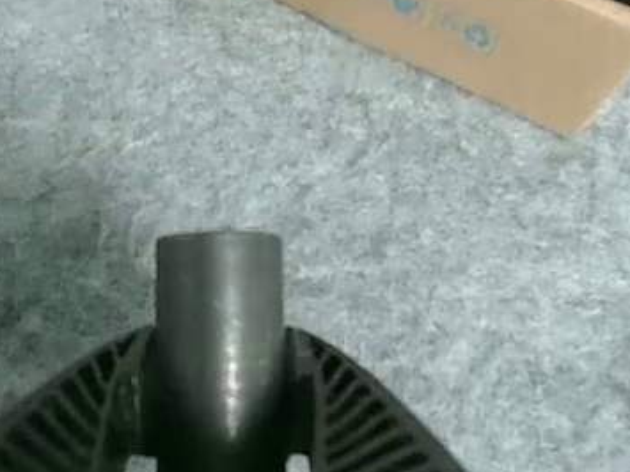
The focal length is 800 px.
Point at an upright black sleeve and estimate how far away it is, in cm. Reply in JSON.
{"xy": [217, 361], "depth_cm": 11.0}
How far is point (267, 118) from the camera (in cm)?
23.8
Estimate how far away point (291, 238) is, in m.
0.219
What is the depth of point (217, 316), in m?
0.111
